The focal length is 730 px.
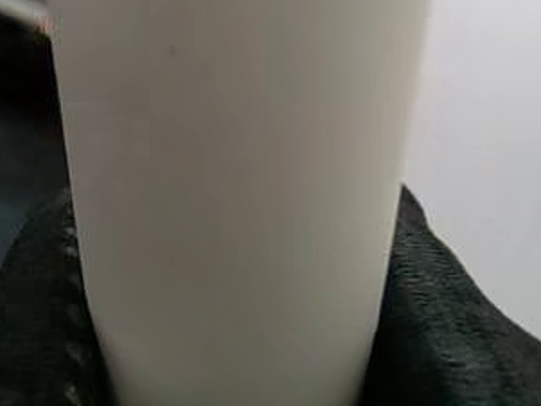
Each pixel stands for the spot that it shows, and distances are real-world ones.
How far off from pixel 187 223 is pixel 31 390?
0.019 metres

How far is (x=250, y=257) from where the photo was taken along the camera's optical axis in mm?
56

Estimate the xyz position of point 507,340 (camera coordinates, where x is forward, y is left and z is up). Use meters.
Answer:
(0.065, -0.019, -0.012)

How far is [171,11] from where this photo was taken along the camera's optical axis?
53mm

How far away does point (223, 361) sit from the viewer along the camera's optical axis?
6.0 cm

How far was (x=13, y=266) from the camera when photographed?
6.8 centimetres

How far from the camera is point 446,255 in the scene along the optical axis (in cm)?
7.4

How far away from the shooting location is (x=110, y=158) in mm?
56

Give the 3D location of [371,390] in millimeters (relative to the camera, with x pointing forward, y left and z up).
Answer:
(71, -9, -18)

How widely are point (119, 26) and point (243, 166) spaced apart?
14 millimetres

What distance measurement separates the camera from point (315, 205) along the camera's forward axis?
5.6 centimetres

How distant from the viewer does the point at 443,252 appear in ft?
0.245

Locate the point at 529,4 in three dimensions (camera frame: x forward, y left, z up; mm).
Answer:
(483, -160, 125)

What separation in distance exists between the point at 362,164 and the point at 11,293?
1.31 inches

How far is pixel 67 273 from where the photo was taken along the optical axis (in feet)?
0.219

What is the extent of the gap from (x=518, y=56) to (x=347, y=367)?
45.0 cm
